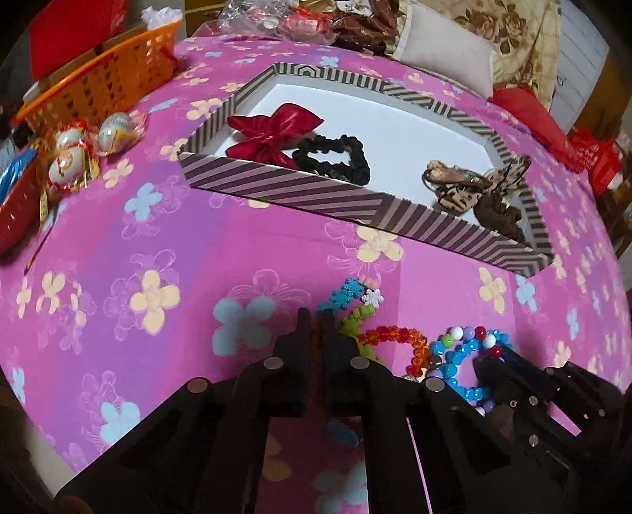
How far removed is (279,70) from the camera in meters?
0.256

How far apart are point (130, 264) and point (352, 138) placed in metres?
0.207

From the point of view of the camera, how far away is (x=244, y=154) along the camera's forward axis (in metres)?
0.157

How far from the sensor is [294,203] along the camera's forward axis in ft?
0.546

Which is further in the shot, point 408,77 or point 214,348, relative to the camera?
point 408,77

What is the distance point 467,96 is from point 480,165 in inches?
13.43

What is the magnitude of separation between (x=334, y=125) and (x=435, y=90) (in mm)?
340

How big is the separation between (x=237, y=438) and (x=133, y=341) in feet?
0.371

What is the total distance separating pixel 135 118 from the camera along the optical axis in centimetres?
20.0

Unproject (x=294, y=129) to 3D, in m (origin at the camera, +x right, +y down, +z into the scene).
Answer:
(-0.015, -0.110, 0.186)

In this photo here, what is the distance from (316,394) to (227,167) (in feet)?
0.482

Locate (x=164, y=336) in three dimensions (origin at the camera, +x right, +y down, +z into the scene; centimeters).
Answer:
(-8.7, 4.6, 11.9)

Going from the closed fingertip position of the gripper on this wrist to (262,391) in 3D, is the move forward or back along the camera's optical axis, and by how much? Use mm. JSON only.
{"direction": "back", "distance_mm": 65}

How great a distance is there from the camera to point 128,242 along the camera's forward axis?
5.69 inches

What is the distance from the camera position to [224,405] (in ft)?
0.206

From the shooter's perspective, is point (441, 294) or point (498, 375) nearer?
point (498, 375)

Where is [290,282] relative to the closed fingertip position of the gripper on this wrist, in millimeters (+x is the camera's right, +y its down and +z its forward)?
(-13, -20, 14)

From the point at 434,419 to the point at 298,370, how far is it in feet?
0.155

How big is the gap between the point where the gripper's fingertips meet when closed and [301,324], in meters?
0.027

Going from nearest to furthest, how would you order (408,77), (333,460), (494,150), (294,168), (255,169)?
1. (333,460)
2. (255,169)
3. (294,168)
4. (494,150)
5. (408,77)

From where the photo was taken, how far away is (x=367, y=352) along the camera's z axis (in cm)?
12.9

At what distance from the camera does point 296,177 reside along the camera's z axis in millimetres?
142

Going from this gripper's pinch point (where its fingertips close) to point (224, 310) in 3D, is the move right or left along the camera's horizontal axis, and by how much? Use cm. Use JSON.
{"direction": "left", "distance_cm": 5.1}

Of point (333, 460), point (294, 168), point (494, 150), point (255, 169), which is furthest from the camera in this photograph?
point (494, 150)

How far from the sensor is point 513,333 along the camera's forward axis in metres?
0.141

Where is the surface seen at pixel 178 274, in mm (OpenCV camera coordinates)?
(-85, 10, 138)
